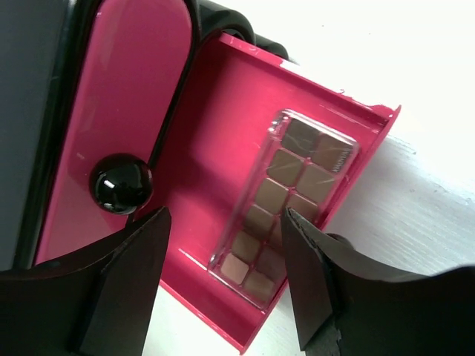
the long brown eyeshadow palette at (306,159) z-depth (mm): 168
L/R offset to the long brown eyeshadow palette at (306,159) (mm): right by 46
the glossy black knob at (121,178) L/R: left
